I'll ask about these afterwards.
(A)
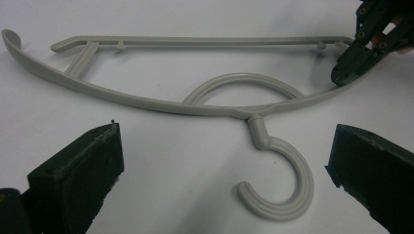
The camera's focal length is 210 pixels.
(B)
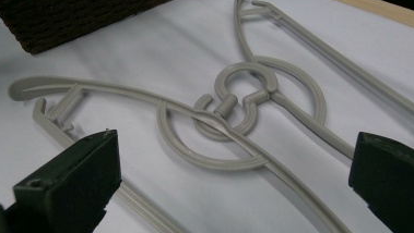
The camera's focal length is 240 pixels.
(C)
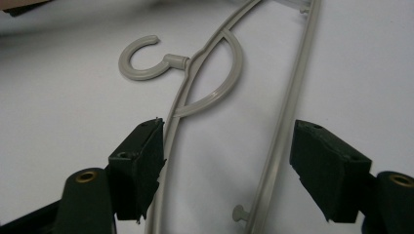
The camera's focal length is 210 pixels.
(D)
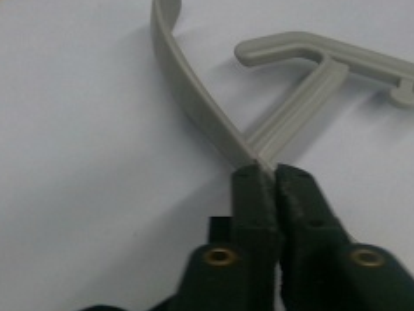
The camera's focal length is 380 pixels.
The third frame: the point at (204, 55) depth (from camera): 22.9 cm.
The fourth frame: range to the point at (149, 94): 15.4 cm.
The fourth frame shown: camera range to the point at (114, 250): 12.3 cm.
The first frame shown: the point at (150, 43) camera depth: 23.7 cm.
